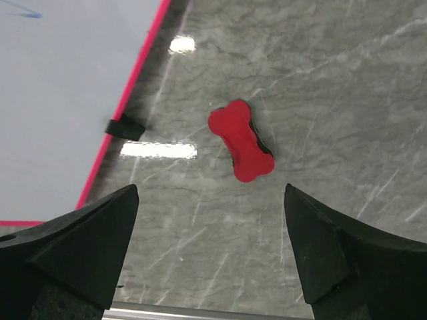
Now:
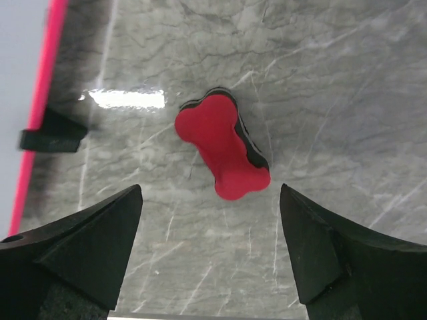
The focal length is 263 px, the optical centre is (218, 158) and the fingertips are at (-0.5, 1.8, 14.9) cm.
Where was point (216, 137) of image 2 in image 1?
[236, 129]
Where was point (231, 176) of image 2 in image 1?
[246, 160]
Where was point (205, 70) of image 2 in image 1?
[229, 87]
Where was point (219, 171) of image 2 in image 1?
[238, 156]
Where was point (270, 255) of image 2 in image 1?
[277, 243]
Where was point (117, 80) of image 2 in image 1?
[170, 94]
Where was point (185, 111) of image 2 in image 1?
[215, 111]
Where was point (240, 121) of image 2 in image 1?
[252, 123]
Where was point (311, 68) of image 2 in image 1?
[300, 86]
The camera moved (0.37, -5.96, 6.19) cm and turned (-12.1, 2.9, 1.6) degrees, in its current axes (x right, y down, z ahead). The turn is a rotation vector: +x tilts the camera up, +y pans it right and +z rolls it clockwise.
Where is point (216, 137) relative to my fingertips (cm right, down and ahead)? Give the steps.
Match in image 1: (236, 129)
Lens distortion: small
Corrected for the turn = (236, 129) rotated by (12.1, -2.9, -1.6) degrees = (221, 70)
Disparity in y = 70 - 137 = -67 px
Pixels from centre = 70 - 158 = -88 px
Depth = (focal length × move down - pixels from centre × move ahead) / disparity = (263 × (-5.96) - (-88) × 6.19) / (-67) = (-1567.48 - (-544.72)) / (-67) = -1022.76 / (-67) = 15.3 cm
Right of the camera = (x - centre x) × depth / focal length = (216 - 218) × 15.3 / 263 = -0.1 cm
Down from the camera = (y - centre y) × depth / focal length = (137 - 158) × 15.3 / 263 = -1.2 cm
From the fingertips = (right, down, depth) - fingertips = (-0.1, -1.2, 15.3) - (-0.5, 1.8, 14.9) = (0.4, -3.0, 0.4) cm
Is that point where the fingertips would close? no
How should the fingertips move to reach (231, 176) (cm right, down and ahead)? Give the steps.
Match in image 1: (246, 160)
Lens distortion: small
Corrected for the turn = (246, 160) rotated by (12.1, -2.9, -1.6) degrees = (232, 103)
Disparity in y = 103 - 176 = -73 px
Pixels from centre = 103 - 158 = -55 px
Depth = (focal length × move down - pixels from centre × move ahead) / disparity = (263 × (-5.96) - (-55) × 6.19) / (-73) = (-1567.48 - (-340.45)) / (-73) = -1227.03 / (-73) = 16.8 cm
Right of the camera = (x - centre x) × depth / focal length = (231 - 218) × 16.8 / 263 = 0.8 cm
Down from the camera = (y - centre y) × depth / focal length = (176 - 158) × 16.8 / 263 = 1.1 cm
From the fingertips = (right, down, depth) - fingertips = (0.8, 1.1, 16.8) - (-0.5, 1.8, 14.9) = (1.3, -0.7, 1.9) cm
Is that point where the fingertips would close? no
